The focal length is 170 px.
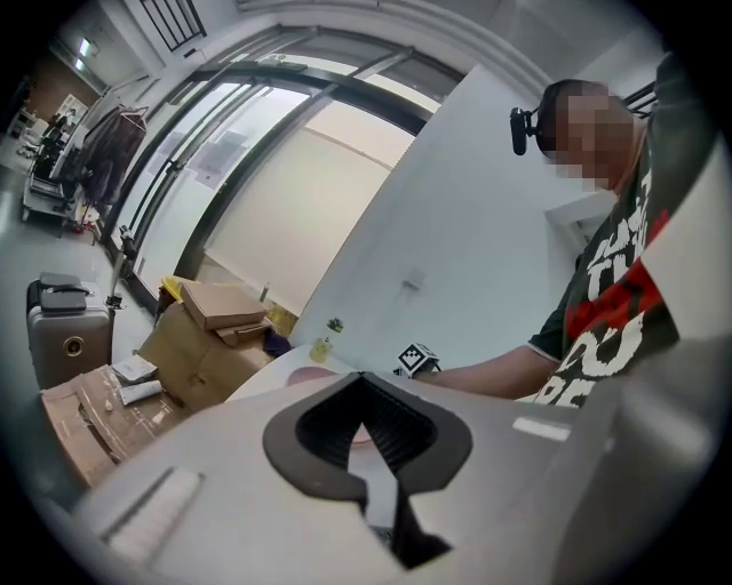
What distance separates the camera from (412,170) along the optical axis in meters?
0.781

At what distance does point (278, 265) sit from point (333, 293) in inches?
20.11

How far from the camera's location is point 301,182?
1.026 meters

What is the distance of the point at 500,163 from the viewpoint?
2.865 ft

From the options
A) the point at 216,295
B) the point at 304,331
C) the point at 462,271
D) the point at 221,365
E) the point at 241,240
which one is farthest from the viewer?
the point at 241,240

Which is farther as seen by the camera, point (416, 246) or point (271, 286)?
point (271, 286)

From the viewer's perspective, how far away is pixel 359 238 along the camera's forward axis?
0.741 m

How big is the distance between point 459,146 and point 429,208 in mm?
569

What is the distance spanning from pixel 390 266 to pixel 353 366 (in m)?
0.488

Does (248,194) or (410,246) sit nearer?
(410,246)

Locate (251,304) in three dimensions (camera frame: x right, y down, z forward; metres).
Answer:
(-0.413, 0.055, 0.585)

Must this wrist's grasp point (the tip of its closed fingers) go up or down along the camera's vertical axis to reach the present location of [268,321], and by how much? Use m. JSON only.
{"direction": "down", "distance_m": 0.075}

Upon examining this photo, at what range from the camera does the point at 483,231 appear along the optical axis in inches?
33.22

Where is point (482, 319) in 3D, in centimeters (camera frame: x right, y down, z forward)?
(67.4, 16.6, 84.7)

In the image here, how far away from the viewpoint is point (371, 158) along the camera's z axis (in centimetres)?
108.6

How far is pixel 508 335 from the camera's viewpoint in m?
0.880

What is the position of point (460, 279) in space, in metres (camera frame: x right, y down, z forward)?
(0.513, -0.054, 0.826)

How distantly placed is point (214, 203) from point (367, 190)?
104.7 cm

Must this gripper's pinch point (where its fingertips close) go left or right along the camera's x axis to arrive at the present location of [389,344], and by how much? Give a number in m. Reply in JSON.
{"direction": "right", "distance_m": 0.123}

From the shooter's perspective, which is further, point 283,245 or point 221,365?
point 283,245

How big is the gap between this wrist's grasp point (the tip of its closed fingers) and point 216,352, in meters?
0.488

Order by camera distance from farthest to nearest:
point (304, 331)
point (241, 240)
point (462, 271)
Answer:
point (241, 240), point (462, 271), point (304, 331)

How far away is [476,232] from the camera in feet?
2.749

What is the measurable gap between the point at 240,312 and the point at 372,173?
117.4cm

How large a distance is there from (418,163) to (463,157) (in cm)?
37.0

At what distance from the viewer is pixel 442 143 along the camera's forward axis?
2.662ft

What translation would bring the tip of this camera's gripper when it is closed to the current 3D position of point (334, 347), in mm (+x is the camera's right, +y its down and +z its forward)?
(-127, 207, 636)
